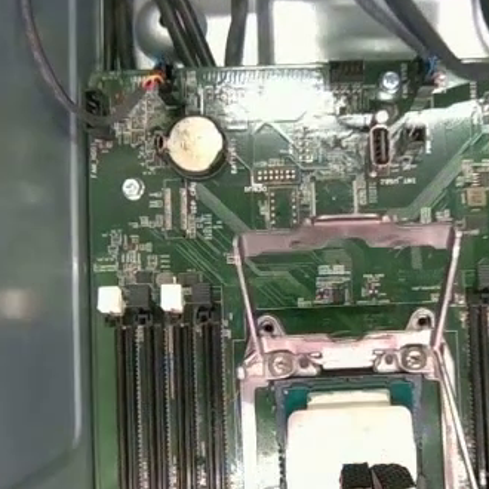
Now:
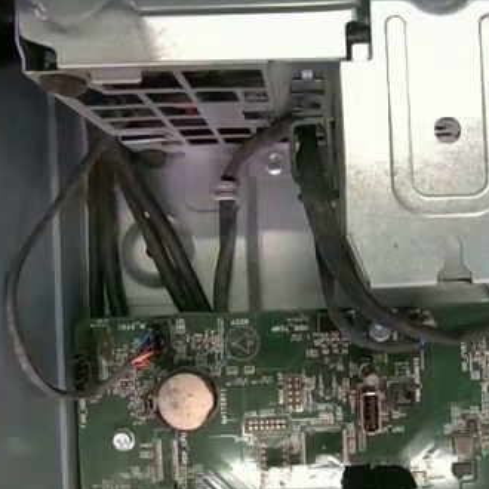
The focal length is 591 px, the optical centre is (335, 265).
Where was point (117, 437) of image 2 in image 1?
[127, 184]
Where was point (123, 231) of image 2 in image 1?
[137, 9]
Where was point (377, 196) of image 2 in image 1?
out of view
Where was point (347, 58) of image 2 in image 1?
out of view
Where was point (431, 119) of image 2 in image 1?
out of view
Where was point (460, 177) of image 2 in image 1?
out of view
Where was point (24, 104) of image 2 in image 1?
out of view
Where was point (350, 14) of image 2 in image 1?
out of view
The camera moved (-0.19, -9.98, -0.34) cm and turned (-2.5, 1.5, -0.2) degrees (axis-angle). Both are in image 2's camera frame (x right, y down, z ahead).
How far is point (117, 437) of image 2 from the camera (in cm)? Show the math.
Match in image 1: (127, 184)
Lens distortion: small
Without the rotation = (127, 184) rotated by (2.5, -1.5, 0.2) degrees = (108, 156)
Disparity in y = 156 - 437 = -281 px
Pixels from centre = 156 - 265 = -109 px
Depth = (focal length * move down - pixels from centre * move ahead) / disparity = (591 * (-9.98) - (-109) * (-0.34)) / (-281) = (-5898.18 - 37.06) / (-281) = -5935.24 / (-281) = 21.1 cm
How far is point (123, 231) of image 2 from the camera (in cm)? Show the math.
Match in image 1: (137, 9)
Lens distortion: small
Without the rotation = (137, 9) rotated by (2.5, -1.5, 0.2) degrees = (116, -26)
Disparity in y = -26 - 231 = -257 px
Pixels from centre = -26 - 265 = -291 px
Depth = (focal length * move down - pixels from centre * move ahead) / disparity = (591 * (-9.98) - (-291) * (-0.34)) / (-257) = (-5898.18 - 98.94) / (-257) = -5997.12 / (-257) = 23.3 cm
